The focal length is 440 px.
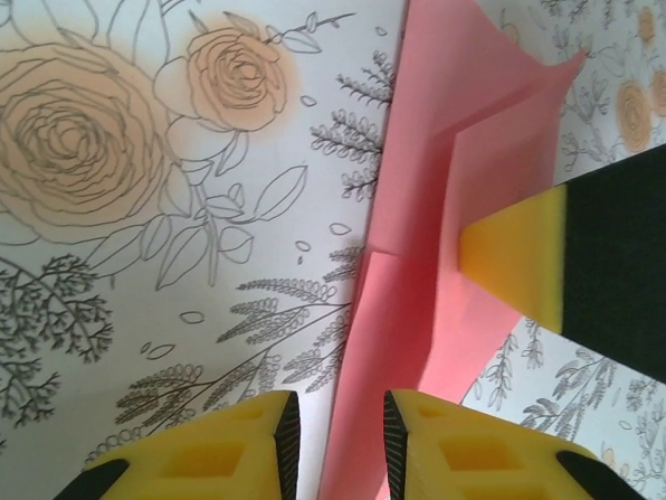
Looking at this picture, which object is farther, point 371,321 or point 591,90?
point 591,90

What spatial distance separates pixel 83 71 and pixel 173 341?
0.062m

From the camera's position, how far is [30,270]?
0.087m

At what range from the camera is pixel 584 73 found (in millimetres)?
203

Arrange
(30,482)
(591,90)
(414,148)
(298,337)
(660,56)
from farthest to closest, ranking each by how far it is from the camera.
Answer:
(660,56)
(591,90)
(414,148)
(298,337)
(30,482)

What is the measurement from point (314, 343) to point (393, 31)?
0.331 feet

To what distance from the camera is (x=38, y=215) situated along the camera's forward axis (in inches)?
3.44

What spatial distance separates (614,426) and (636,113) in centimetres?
16.4

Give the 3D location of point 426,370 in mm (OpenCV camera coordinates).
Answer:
(30, 39, 142)

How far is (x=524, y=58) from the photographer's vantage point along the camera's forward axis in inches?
6.87

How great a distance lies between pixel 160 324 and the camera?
100 mm

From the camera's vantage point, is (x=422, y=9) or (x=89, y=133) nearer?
(x=89, y=133)

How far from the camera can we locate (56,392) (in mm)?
89

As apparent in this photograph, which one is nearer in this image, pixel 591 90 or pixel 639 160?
pixel 639 160

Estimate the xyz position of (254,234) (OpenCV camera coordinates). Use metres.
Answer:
(-0.020, -0.004, 0.113)

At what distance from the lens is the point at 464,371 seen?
0.508 feet

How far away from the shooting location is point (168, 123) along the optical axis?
0.101 m

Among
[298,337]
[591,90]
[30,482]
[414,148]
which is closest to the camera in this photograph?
[30,482]

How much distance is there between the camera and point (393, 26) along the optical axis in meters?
0.139

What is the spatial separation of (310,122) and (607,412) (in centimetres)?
20.4

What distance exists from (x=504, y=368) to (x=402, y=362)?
0.180 ft

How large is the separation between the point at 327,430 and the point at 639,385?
0.653 feet

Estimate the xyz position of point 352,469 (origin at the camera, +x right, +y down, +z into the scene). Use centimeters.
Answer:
(0.6, 6.4, 12.7)
